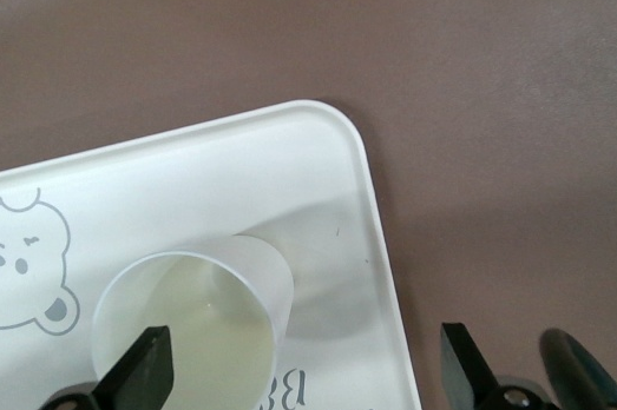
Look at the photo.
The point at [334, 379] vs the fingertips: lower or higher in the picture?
The point at [334, 379] is lower in the picture.
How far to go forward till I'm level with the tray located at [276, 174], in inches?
Roughly 3.8 inches.
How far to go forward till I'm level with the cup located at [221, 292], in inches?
Roughly 3.8 inches.
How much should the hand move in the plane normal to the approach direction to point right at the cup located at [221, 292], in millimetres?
To center the cup located at [221, 292] on the tool axis, the gripper moves 54 millimetres to the left and 24 millimetres down.
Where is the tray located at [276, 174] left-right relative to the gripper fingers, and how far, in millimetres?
Should be 21 millimetres to the left.
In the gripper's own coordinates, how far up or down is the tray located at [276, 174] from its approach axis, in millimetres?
The TCP, moving up or down in the gripper frame to center on the tray located at [276, 174], needs to go 44 millimetres up.
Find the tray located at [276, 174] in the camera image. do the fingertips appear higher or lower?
In the camera image, the fingertips appear lower than the tray located at [276, 174].
